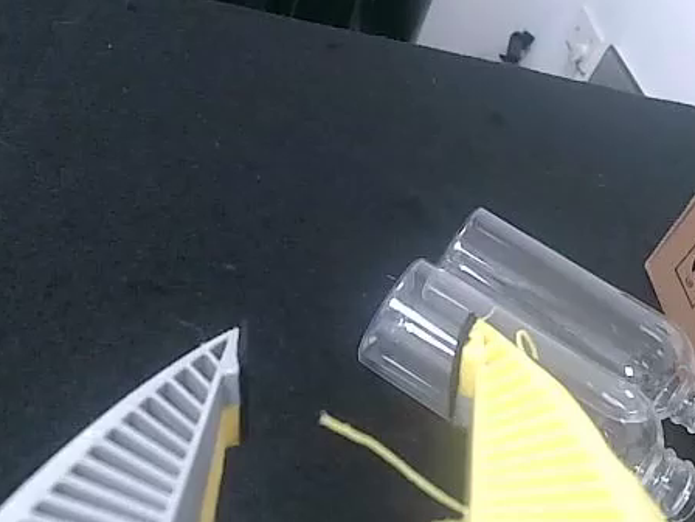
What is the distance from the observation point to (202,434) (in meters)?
0.105

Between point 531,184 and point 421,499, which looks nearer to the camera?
point 421,499

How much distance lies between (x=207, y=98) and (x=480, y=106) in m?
0.158

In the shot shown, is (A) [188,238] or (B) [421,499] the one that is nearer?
(B) [421,499]

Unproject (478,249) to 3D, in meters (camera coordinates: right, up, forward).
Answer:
(0.049, 0.004, 0.265)

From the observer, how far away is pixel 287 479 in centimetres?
22.0

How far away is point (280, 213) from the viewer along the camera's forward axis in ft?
0.985

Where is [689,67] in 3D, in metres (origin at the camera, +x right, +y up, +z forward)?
(0.564, 0.319, 1.172)

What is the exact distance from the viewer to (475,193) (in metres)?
0.347

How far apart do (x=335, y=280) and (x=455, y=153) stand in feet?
0.399

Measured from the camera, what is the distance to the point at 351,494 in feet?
0.730

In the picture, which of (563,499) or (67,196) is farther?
(67,196)

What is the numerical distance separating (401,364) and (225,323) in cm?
6.5

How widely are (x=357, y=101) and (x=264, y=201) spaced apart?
10.2 cm

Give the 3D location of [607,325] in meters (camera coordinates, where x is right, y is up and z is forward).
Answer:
(0.092, -0.023, 0.253)

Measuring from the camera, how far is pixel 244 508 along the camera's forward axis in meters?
0.210

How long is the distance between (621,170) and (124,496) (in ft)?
1.191

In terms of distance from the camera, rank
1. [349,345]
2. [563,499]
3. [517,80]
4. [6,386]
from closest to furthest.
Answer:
[563,499], [6,386], [349,345], [517,80]

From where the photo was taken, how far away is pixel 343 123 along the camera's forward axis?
35.8 centimetres

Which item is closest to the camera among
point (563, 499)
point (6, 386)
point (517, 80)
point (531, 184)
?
point (563, 499)

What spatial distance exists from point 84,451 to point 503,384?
0.066 meters

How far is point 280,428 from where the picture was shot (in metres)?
0.231

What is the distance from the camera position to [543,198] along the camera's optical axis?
35.9 cm
